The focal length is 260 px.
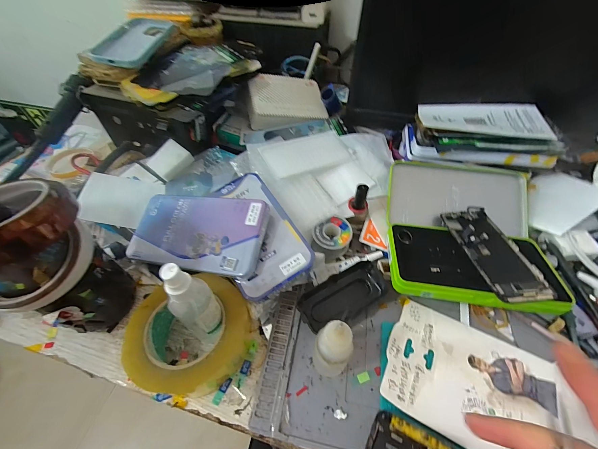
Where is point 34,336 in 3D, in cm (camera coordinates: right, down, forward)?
(-32.9, 13.9, 32.4)

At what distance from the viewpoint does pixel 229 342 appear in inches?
10.60

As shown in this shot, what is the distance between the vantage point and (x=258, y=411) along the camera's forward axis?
10.33 inches

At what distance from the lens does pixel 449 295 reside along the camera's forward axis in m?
0.29

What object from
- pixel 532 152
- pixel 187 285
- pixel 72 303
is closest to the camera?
pixel 187 285

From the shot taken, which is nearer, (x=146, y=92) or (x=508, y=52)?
(x=146, y=92)

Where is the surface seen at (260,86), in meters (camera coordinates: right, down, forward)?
(-0.067, -0.240, 0.450)

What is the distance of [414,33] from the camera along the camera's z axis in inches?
16.73

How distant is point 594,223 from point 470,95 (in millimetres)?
269

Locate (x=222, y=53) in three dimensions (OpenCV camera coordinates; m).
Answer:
(-0.131, -0.289, 0.440)

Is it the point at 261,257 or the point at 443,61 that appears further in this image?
the point at 443,61

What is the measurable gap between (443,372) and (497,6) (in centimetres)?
54.7

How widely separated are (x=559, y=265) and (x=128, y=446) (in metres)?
1.15

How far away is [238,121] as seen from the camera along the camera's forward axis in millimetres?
475

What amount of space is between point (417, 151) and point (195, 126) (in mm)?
345

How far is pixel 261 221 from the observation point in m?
0.32

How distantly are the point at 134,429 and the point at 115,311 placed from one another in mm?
779

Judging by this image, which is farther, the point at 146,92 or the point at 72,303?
the point at 146,92

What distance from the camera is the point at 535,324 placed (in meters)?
0.31

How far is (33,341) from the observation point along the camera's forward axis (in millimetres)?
327

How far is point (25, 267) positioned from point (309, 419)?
0.29 meters

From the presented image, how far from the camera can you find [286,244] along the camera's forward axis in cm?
32.0

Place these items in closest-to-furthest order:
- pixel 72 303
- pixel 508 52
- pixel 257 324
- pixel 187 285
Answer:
pixel 187 285, pixel 72 303, pixel 257 324, pixel 508 52
